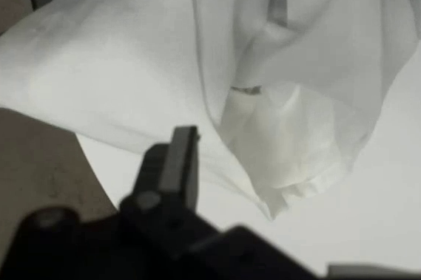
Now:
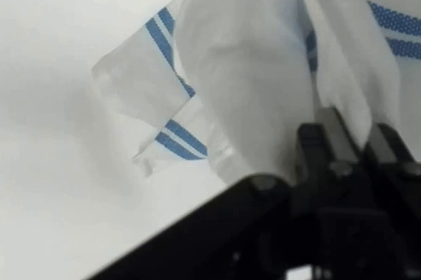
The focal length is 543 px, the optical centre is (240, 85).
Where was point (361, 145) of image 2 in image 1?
on the gripper
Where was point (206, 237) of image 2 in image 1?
on the gripper
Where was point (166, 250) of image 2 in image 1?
on the gripper
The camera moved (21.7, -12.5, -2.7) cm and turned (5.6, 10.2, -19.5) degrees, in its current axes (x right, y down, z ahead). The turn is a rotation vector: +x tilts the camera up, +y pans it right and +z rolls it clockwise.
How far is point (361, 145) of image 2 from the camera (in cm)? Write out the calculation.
In image 1: it moves with the camera, so can't triangulate
Estimated depth ~ 14.7 cm
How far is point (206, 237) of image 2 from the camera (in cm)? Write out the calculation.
In image 1: it moves with the camera, so can't triangulate
Estimated depth ~ 10.3 cm
